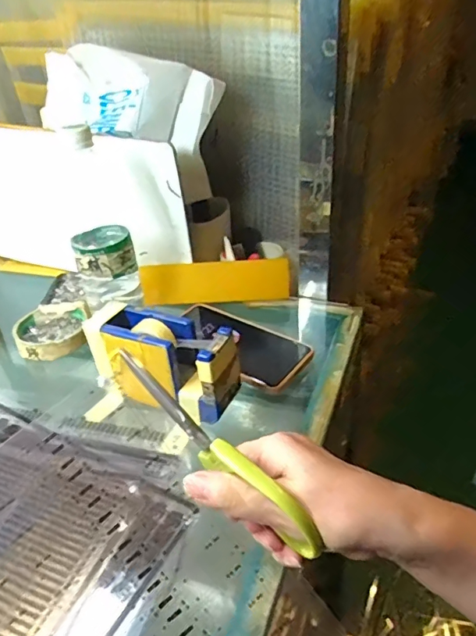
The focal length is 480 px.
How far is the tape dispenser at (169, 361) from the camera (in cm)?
44.5
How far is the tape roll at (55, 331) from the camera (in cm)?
56.3
